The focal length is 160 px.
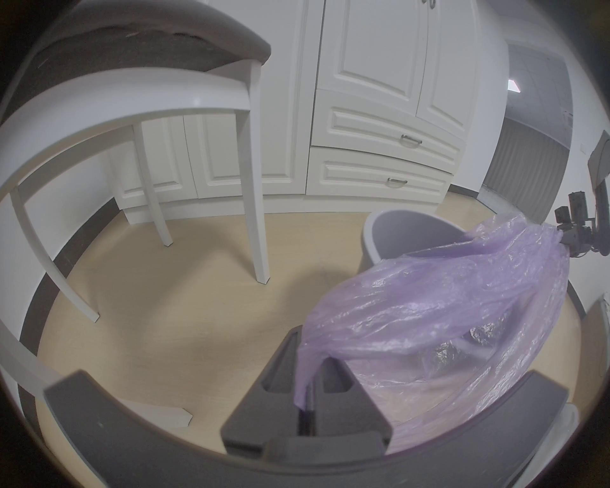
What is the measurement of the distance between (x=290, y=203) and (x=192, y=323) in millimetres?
507

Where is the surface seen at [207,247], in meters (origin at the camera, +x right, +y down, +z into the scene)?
(-0.298, 0.008, 0.461)

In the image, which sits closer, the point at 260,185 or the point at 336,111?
the point at 260,185

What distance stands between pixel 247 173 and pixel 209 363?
33.1 centimetres

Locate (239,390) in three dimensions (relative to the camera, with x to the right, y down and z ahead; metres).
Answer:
(-0.109, 0.243, 0.205)

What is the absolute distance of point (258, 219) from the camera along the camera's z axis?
27.5 cm

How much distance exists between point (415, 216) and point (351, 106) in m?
0.438

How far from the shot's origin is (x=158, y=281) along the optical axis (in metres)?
0.342

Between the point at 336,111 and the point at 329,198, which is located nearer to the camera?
the point at 336,111

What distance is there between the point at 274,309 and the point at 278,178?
0.428 metres

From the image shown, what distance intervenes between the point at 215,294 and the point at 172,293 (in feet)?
0.385

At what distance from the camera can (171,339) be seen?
9.64 inches

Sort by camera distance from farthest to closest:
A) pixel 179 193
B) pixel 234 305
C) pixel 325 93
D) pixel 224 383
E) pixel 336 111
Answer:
pixel 179 193, pixel 336 111, pixel 325 93, pixel 234 305, pixel 224 383

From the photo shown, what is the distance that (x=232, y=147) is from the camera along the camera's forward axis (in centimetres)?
44.6

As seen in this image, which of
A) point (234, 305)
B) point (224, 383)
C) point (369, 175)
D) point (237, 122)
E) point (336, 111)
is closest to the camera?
point (237, 122)

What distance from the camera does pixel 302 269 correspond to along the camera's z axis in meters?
0.431

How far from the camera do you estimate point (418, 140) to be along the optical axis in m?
0.504

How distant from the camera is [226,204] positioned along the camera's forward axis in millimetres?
573

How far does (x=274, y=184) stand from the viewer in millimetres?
558

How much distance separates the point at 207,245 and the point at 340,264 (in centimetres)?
40.6

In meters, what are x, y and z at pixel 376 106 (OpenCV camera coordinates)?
(0.242, -0.460, 0.421)

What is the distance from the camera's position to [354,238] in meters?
0.556

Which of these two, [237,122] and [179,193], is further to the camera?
[179,193]
